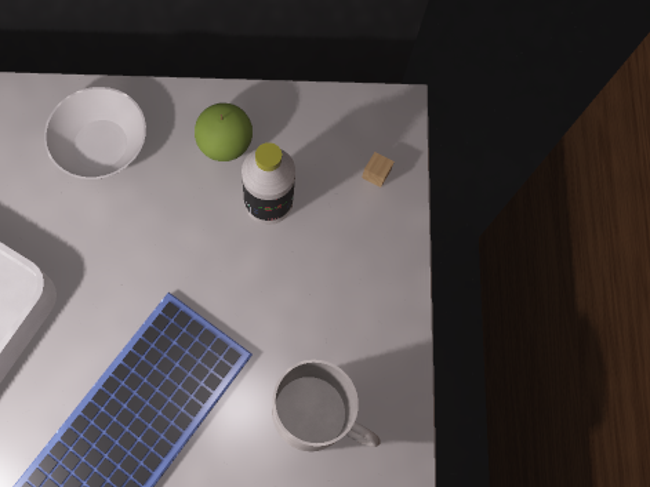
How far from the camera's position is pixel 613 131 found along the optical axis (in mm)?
1012

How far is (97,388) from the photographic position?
83.7 cm

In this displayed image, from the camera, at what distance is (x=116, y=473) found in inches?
31.69

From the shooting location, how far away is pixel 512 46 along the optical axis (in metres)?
1.797

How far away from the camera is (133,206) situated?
36.58 inches

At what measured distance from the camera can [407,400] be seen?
0.877 m

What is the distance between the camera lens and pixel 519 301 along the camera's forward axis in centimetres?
134.6

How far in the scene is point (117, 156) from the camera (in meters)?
0.946

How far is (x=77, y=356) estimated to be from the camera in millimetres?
860
